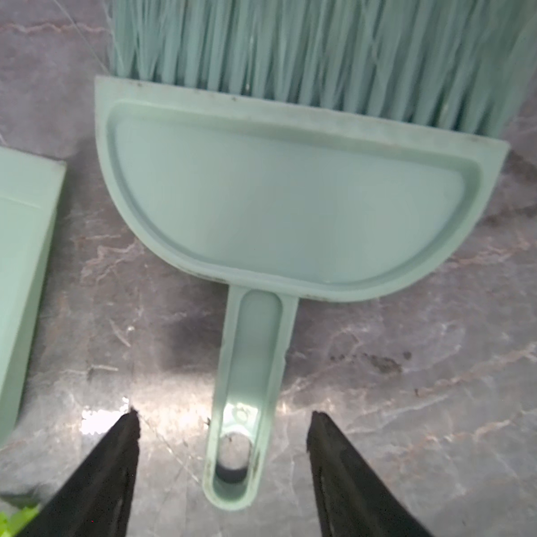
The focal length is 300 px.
Is the brush handle more than 10 mm wide, edge to edge? Answer yes or no.
Answer:
yes
The brush handle — how long is it (mm)?
Answer:
85
Estimate how far the brush handle located at (x=262, y=312) lies from the pale green brush located at (x=315, y=200) in the physical scene. Measure in mm.
Answer:
40
